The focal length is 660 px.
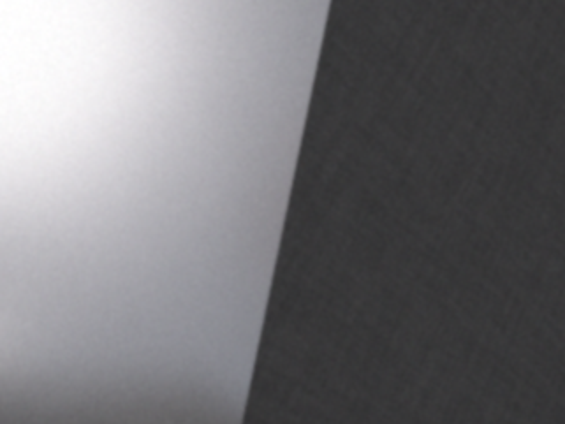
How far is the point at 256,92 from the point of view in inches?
6.20

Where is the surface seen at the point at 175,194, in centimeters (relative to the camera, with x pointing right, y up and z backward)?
(-2.4, 0.4, -14.5)

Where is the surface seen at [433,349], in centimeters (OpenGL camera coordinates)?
(4.0, -3.7, -18.1)

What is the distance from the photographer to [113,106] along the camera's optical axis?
14.0 centimetres

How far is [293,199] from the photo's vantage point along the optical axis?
162mm

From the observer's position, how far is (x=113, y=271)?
137 millimetres

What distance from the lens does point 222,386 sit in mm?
148

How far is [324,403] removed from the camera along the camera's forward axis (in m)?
0.16

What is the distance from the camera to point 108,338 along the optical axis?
0.444ft

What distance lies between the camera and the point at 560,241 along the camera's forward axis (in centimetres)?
20.8

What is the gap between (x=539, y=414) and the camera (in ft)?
0.66

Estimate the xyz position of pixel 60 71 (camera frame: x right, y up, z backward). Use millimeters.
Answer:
(-46, 29, -135)
